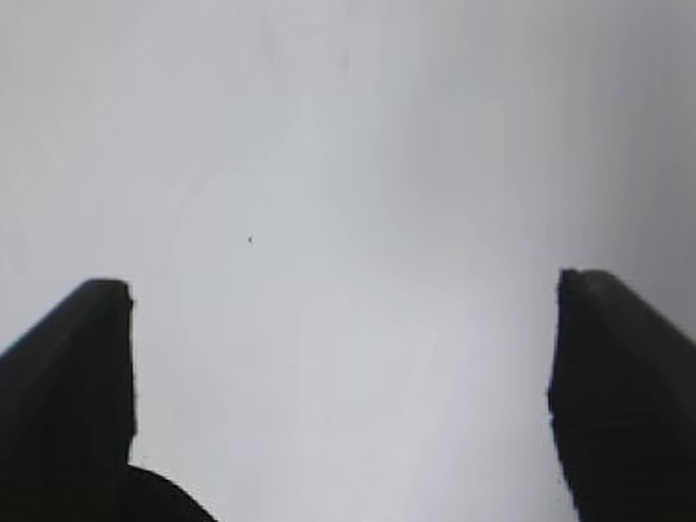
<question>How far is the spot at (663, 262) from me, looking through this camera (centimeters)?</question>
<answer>32.5 centimetres</answer>
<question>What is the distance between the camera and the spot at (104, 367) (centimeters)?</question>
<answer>11.0 centimetres</answer>
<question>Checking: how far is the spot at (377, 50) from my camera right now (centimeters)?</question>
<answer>34.1 centimetres</answer>
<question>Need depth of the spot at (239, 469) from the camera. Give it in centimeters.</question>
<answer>36.1 centimetres</answer>
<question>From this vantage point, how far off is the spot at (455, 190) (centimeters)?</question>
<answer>33.9 centimetres</answer>
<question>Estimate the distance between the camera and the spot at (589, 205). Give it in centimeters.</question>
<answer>32.9 centimetres</answer>
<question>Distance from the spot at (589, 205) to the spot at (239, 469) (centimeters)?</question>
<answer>16.6 centimetres</answer>
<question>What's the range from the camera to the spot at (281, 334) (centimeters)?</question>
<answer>35.5 centimetres</answer>
